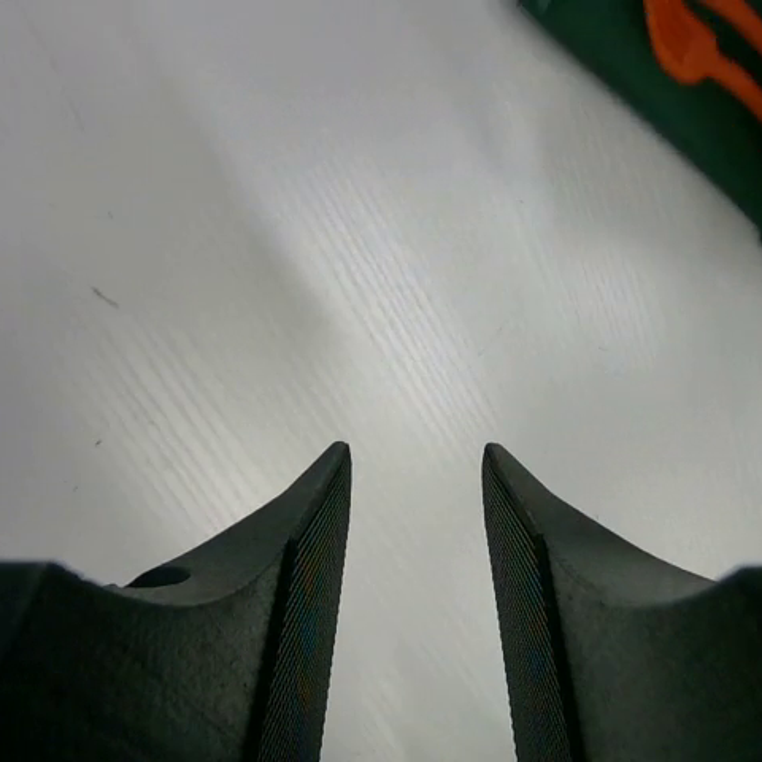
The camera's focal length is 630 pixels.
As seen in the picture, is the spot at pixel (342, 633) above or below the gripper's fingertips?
The spot at pixel (342, 633) appears below the gripper's fingertips in the picture.
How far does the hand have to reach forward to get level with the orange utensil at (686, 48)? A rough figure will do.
About 17 cm, forward only.
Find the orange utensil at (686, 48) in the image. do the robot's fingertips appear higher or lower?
The robot's fingertips are lower in the image.
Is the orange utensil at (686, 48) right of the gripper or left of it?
From what I can see, right.
